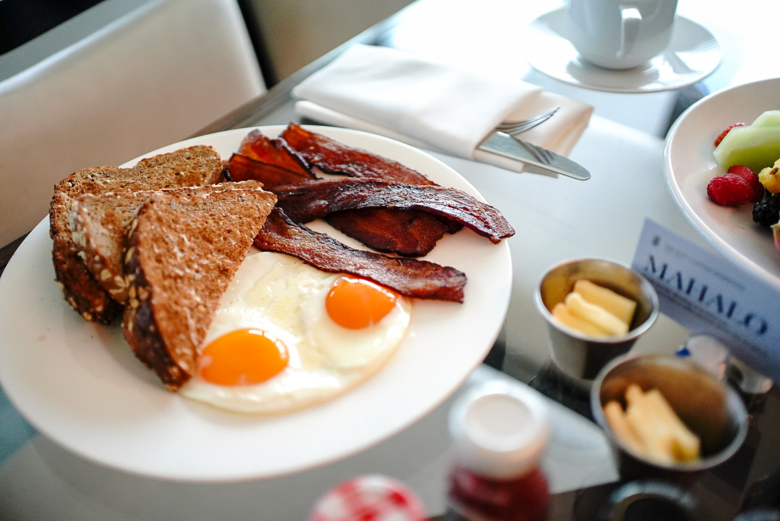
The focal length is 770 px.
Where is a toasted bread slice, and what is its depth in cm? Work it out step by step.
Pixel: (184, 272)
Edge pixels: (145, 363), (220, 191)
Apparent size = √((220 - 145)² + (363 - 191)²) = 188 px
Physical size ≈ 10.3 cm
Depth = focal length · physical size / apparent size = 770 · 10.3 / 188 = 42.2 cm
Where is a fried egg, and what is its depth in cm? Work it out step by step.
Pixel: (295, 336)
Edge pixels: (179, 390), (410, 302)
Apparent size = √((410 - 179)² + (390 - 302)²) = 247 px
Physical size ≈ 13.0 cm
Depth = focal length · physical size / apparent size = 770 · 13.0 / 247 = 40.5 cm
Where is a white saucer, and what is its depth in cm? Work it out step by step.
Pixel: (641, 79)
Edge pixels: (525, 52), (719, 63)
Apparent size = √((719 - 525)² + (63 - 52)²) = 194 px
Physical size ≈ 14.8 cm
Depth = focal length · physical size / apparent size = 770 · 14.8 / 194 = 58.7 cm
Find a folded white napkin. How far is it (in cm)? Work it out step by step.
Pixel: (433, 103)
Edge pixels: (299, 84), (585, 126)
Apparent size = √((585 - 299)² + (126 - 84)²) = 289 px
Physical size ≈ 21.0 cm
Depth = focal length · physical size / apparent size = 770 · 21.0 / 289 = 56.0 cm
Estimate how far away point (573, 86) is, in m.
0.574
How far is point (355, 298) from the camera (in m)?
0.414
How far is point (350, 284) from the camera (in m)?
0.422
